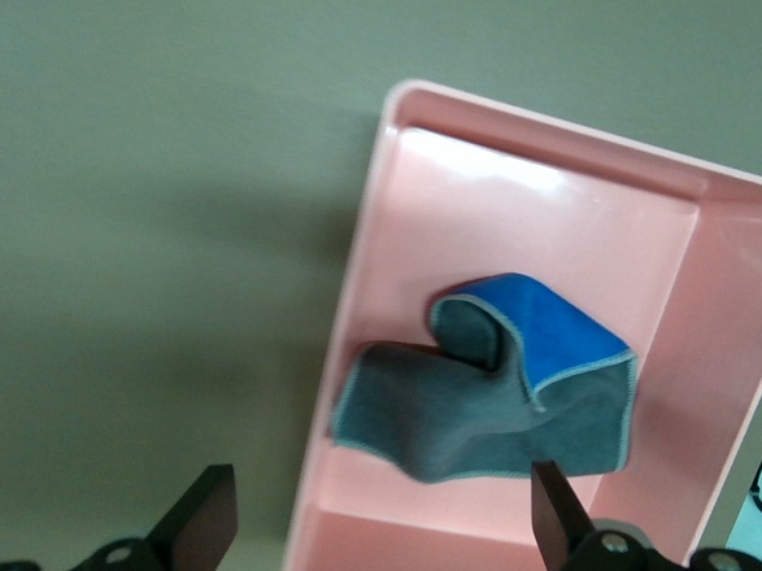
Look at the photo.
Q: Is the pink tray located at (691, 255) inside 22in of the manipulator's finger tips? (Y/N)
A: Y
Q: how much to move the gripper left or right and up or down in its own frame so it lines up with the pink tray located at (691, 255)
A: right by 8.2in and up by 2.3in
